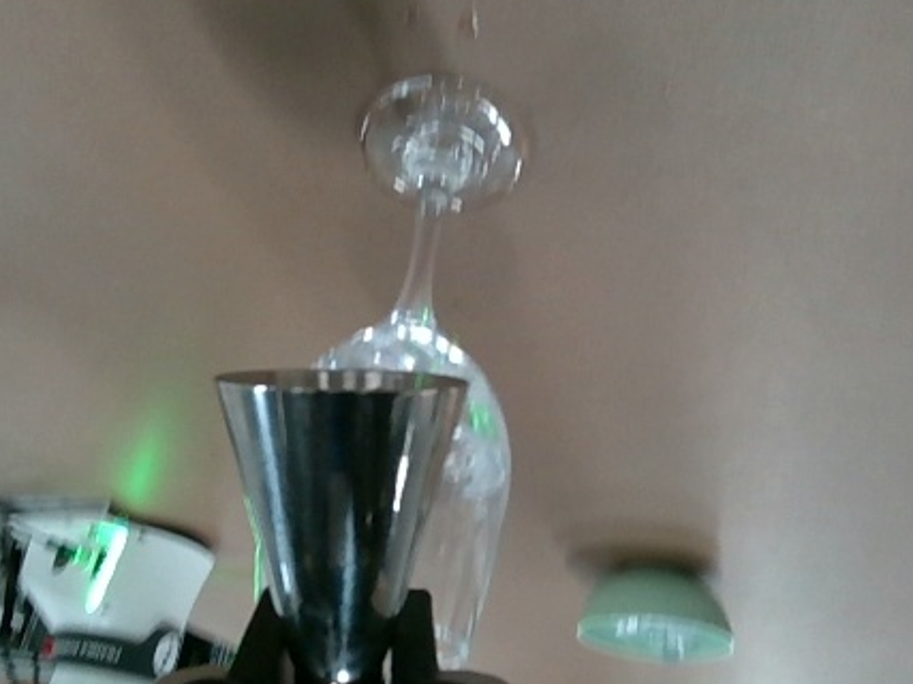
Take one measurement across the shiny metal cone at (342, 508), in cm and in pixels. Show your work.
Physical span ≈ 4.8 cm
Edge pixels: (342, 370), (342, 680)
Apparent span = 680 - 370 = 310 px
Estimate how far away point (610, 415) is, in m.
0.509
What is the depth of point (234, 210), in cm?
39.0
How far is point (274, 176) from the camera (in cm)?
36.5
